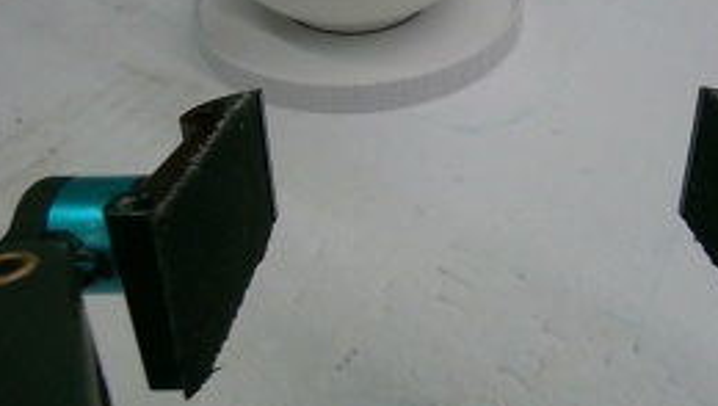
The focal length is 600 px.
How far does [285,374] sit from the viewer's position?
0.182 metres

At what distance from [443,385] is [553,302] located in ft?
0.147

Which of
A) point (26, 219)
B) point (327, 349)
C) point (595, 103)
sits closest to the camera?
point (26, 219)

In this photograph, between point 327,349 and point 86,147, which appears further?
point 86,147

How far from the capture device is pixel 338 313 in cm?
19.4

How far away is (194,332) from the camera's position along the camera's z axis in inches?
3.43

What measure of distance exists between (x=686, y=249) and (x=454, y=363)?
9.0 cm

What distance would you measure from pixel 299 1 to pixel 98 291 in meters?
0.185

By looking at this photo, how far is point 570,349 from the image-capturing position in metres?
0.176

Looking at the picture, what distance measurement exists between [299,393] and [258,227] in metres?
0.081

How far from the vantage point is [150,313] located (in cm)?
8.2

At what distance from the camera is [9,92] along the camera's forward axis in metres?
0.291

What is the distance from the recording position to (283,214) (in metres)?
0.224

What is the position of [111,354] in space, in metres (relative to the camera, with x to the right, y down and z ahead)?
(-0.073, 0.045, 0.193)

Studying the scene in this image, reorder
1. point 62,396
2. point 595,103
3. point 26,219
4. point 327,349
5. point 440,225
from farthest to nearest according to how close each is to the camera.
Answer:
point 595,103 > point 440,225 > point 327,349 > point 26,219 > point 62,396

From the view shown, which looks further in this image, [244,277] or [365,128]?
[365,128]

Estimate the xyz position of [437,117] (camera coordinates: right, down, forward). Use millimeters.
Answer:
(34, -37, 252)

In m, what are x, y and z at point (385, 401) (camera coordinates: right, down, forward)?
(0.008, 0.056, 0.173)

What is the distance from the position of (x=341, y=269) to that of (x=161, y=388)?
12.2cm

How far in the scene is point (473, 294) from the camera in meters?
0.193

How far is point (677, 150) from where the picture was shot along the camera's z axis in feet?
0.741

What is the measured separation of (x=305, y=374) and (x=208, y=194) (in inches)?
4.08

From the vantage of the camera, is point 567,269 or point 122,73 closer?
point 567,269
